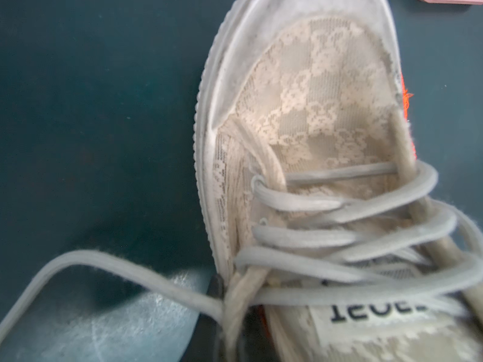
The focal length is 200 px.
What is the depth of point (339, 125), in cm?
10.1
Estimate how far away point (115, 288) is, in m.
0.106
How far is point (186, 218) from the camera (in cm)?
12.1
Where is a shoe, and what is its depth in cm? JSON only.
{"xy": [328, 231], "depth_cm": 7.5}
